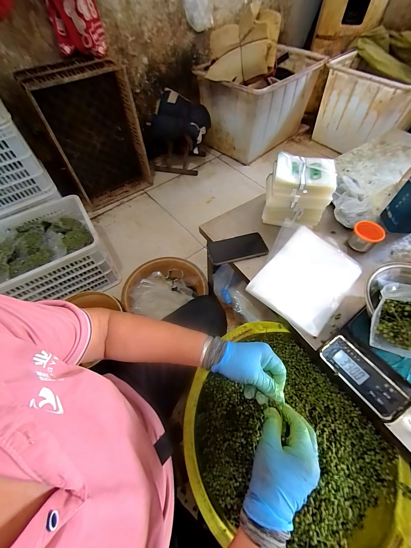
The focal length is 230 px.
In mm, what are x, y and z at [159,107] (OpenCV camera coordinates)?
(-264, -954, 1293)

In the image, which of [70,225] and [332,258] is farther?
[70,225]

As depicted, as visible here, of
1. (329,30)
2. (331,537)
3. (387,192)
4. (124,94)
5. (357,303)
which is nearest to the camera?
(331,537)

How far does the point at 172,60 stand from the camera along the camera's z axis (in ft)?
4.20

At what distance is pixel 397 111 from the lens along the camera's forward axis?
1.36 m

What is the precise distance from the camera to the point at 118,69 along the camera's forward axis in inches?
37.04

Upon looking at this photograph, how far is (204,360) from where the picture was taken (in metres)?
0.36

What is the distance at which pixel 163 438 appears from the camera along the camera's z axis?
40.4cm

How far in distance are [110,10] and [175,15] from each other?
13.26 inches

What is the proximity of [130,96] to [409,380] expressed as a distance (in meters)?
1.40

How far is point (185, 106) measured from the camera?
130.8 cm

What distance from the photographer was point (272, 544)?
24.6 cm

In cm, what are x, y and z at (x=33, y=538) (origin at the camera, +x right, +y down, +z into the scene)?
(-12.1, 18.7, 16.0)

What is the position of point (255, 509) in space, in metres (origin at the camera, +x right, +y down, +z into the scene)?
(0.058, 0.273, 0.263)

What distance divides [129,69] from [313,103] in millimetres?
1416

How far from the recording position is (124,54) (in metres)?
1.08

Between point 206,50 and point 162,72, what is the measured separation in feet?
0.95

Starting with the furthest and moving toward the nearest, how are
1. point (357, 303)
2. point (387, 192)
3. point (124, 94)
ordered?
point (124, 94), point (387, 192), point (357, 303)

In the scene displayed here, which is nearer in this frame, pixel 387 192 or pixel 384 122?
pixel 387 192

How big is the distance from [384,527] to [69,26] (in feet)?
5.63

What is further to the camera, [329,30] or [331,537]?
[329,30]

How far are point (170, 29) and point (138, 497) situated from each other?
5.705 ft

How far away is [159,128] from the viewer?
4.575ft
